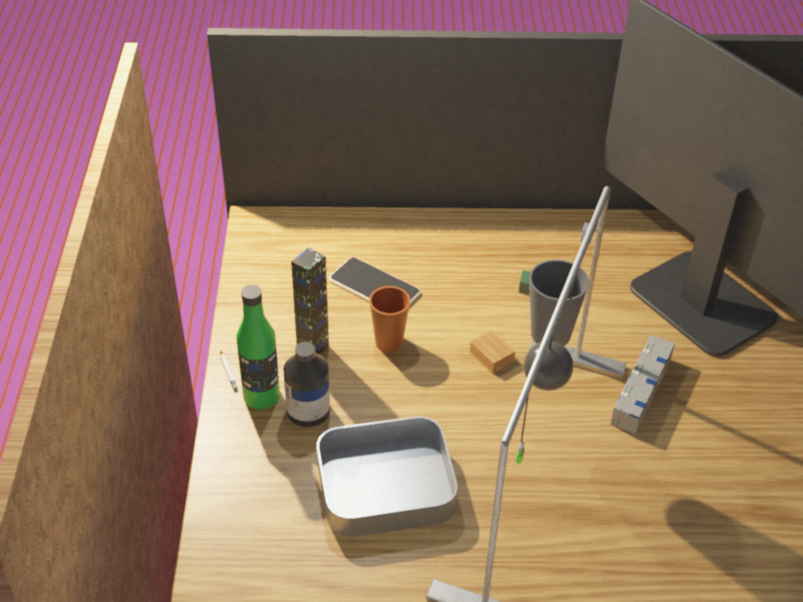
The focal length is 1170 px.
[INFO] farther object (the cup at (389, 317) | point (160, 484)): Point (160, 484)
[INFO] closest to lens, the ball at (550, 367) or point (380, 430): The ball at (550, 367)
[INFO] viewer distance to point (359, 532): 5.6 feet
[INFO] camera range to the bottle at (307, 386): 5.8 feet
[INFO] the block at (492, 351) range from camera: 6.3 feet
